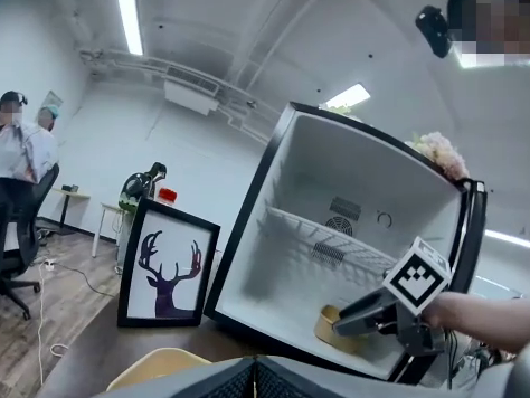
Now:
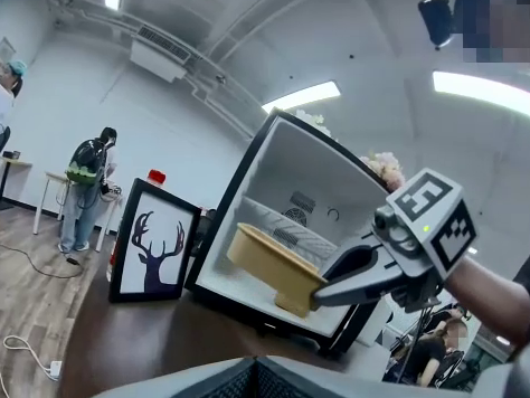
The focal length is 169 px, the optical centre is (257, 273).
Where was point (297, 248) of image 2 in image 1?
[345, 265]
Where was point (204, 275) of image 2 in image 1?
[225, 301]
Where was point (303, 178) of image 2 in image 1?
[342, 180]
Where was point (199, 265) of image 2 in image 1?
[218, 288]
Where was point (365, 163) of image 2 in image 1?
[412, 148]
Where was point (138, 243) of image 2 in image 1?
[145, 265]
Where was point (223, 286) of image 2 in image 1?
[250, 315]
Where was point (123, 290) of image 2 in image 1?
[131, 314]
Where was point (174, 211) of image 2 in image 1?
[188, 230]
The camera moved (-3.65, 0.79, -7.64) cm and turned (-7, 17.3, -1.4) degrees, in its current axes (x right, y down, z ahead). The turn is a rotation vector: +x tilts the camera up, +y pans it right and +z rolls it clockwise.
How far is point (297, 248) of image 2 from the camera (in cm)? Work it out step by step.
In image 1: (345, 265)
Lens distortion: too large to triangulate
Depth ≈ 58.3 cm
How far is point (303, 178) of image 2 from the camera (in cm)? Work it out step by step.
In image 1: (342, 180)
Lens distortion: too large to triangulate
Depth ≈ 48.9 cm
